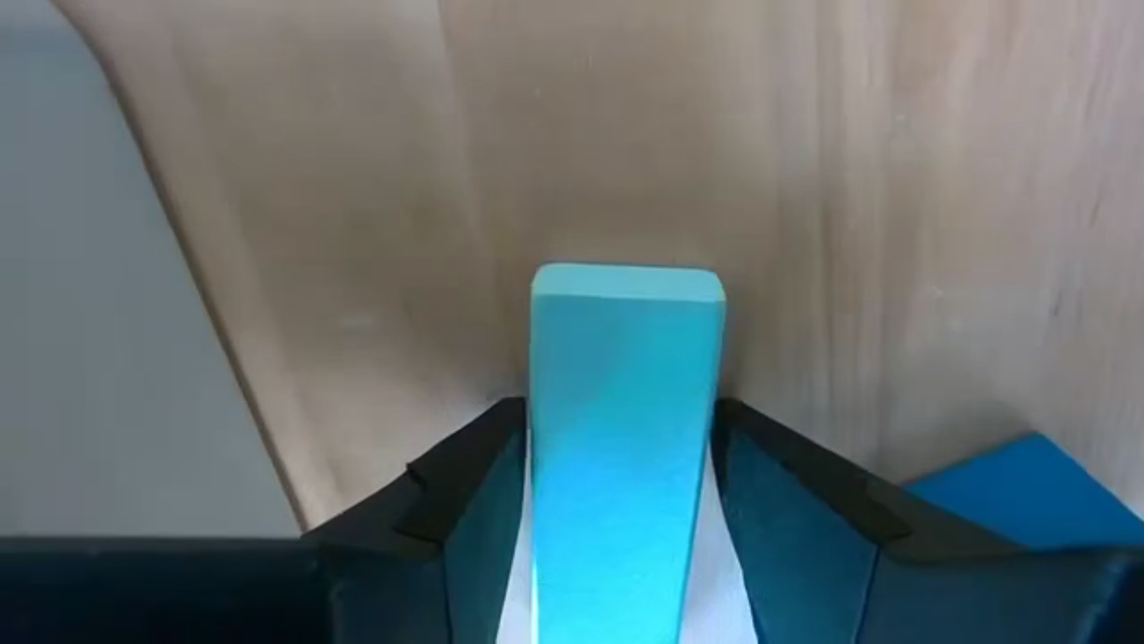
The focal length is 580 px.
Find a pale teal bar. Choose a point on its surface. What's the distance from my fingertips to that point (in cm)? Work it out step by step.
Where the fingertips would meet: pixel (630, 429), depth ≈ 11.0 cm
Pale teal bar: pixel (624, 446), depth ≈ 9.6 cm
Ahead = object depth − fingertip depth = 9.6 − 11.0 = -1.4 cm
Right of the fingertips ≈ -0.2 cm
Down from the fingertips ≈ 0.1 cm
Straight-line distance = √(ahead² + right² + down²) = √((-1.4)² + (-0.2)² + 0.1²) = 1.4 cm
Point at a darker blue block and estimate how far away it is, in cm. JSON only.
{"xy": [1001, 498], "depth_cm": 9.8}
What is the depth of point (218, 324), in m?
0.10
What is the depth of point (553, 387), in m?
0.09
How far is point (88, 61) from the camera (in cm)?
8.3
